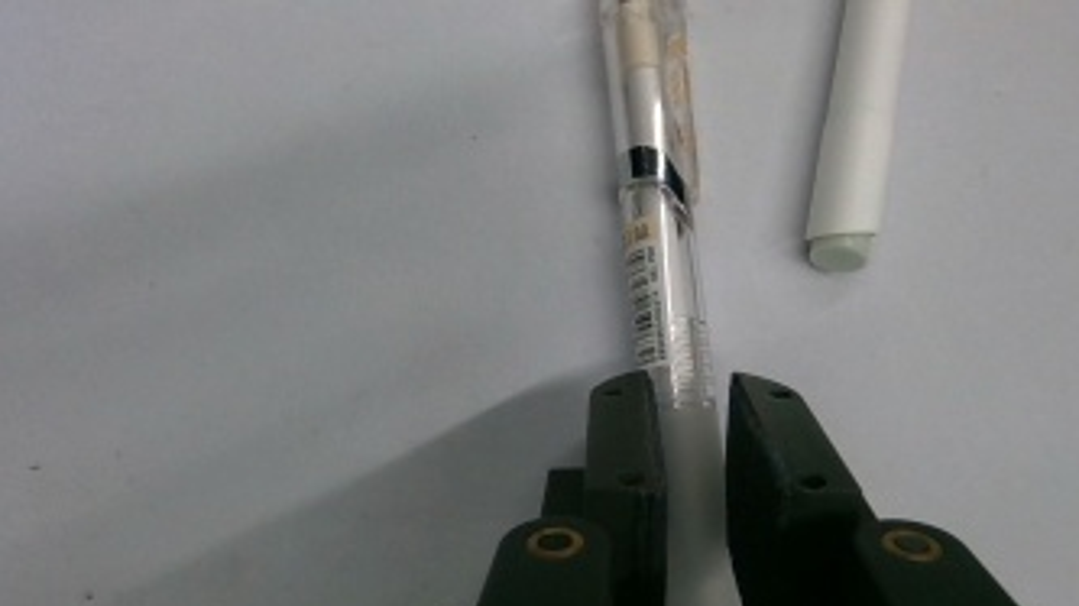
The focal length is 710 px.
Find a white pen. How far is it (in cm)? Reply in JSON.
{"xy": [844, 202], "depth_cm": 12.2}
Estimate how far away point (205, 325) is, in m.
0.101
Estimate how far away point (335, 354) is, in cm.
10.5
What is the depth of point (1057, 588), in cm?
13.4
